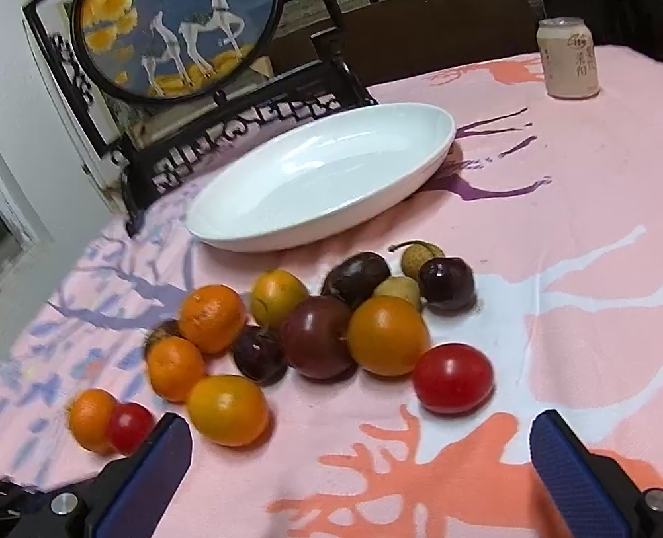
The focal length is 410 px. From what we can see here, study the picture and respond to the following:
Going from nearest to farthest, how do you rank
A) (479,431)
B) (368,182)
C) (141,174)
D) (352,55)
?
1. (479,431)
2. (368,182)
3. (141,174)
4. (352,55)

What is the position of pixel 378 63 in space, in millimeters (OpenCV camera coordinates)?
(134, -636, 1136)

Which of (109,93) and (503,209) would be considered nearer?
(503,209)

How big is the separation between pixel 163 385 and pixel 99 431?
5.3 centimetres

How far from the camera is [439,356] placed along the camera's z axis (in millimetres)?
155

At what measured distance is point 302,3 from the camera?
1120 mm

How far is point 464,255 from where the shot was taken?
235 millimetres

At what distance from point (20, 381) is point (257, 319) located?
35.3 centimetres

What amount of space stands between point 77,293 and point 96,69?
0.316 meters

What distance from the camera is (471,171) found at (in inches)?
12.10

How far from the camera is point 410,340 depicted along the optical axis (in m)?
0.171

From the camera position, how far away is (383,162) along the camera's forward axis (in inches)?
14.60

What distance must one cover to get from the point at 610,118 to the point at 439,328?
0.289m

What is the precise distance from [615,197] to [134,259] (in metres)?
0.489

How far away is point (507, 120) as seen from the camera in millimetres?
362

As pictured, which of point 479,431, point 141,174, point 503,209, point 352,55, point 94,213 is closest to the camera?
point 479,431

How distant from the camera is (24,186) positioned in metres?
1.080

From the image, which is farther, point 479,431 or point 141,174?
point 141,174

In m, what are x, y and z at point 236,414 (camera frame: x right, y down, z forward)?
(-0.044, 0.065, 0.173)

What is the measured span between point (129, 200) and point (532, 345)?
21.95 inches

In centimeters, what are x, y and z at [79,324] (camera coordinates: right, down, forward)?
(-28.3, 5.5, 38.8)

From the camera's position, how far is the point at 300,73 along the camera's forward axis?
533 mm

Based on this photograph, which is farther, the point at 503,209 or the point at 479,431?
the point at 503,209
